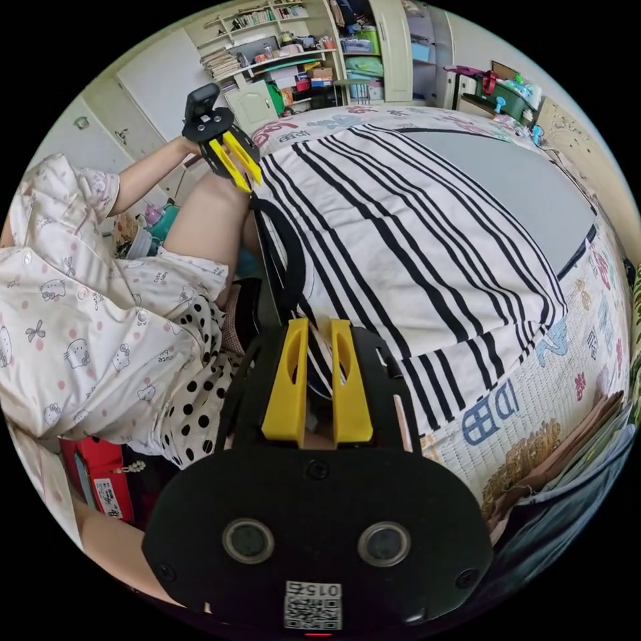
Q: I need to know which is nearer the camera, the point at x=193, y=468 or the point at x=485, y=304.
a: the point at x=485, y=304
b: the point at x=193, y=468
A: b
Q: Guess how far the point at x=332, y=240 is from the lens.
a: 23.3cm
b: 8.7cm
c: 5.3cm
d: 14.2cm
A: a
Q: Need depth of the point at x=390, y=171 from the camera.
a: 25.8cm
b: 14.4cm
A: a
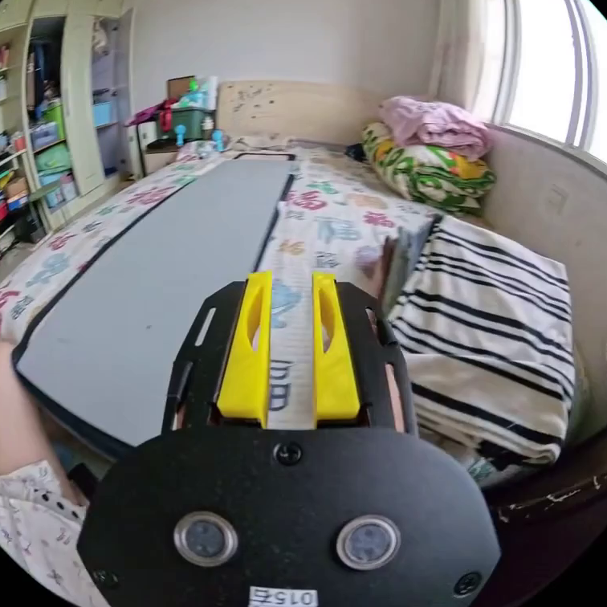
Q: I need to know which is nearer the camera, the point at x=100, y=238 or the point at x=222, y=181.
a: the point at x=100, y=238
b: the point at x=222, y=181
A: a
Q: Guess how far the point at x=157, y=155 is from the lens.
a: 74.3cm
b: 157.9cm
A: b
Q: Need depth of the point at x=232, y=176 from the camera.
a: 232.9cm
b: 154.7cm
c: 102.8cm
d: 350.4cm
A: c
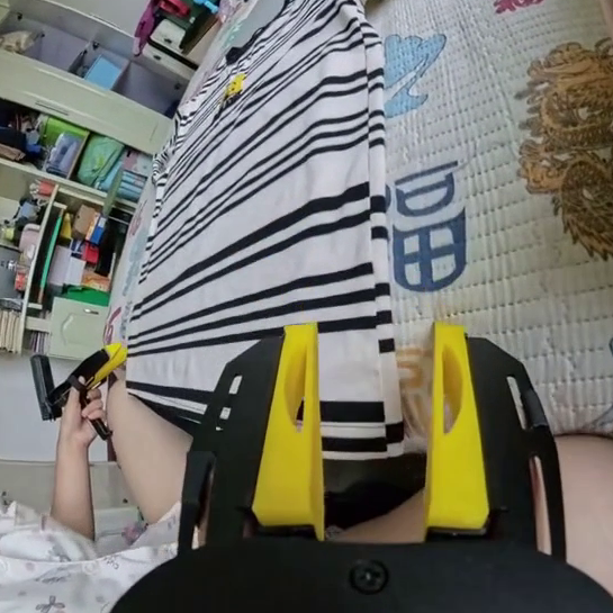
Q: I need to know which is nearer the camera, the point at x=235, y=339 or the point at x=501, y=200.
a: the point at x=235, y=339
b: the point at x=501, y=200
A: b
Q: Guess how far the point at x=391, y=198 is from the lens.
a: 10.4cm
b: 2.2cm
c: 22.7cm
d: 4.8cm
A: c
Q: Need depth of the point at x=566, y=107 from the camera.
a: 9.2cm
b: 13.6cm
A: b
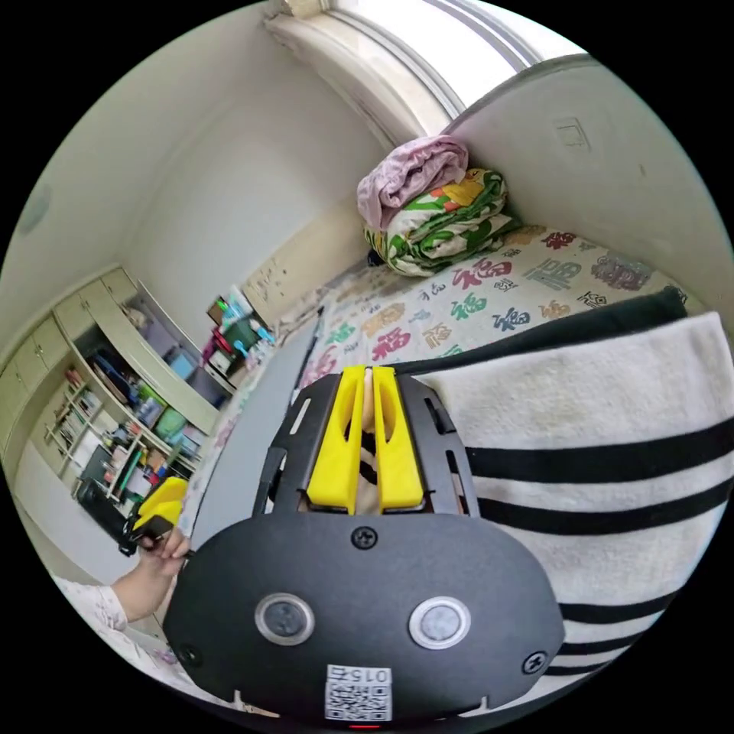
Q: I need to know which is nearer the camera, the point at x=310, y=349 or the point at x=271, y=314.
a: the point at x=271, y=314
b: the point at x=310, y=349
A: b
Q: Guess how far the point at x=266, y=412 is from the lens.
a: 44.6cm
b: 24.0cm
c: 12.9cm
d: 83.1cm
A: d
Q: Need depth of the point at x=298, y=182 from the camera.
a: 28.1cm
b: 163.2cm
c: 50.5cm
d: 90.7cm
A: b
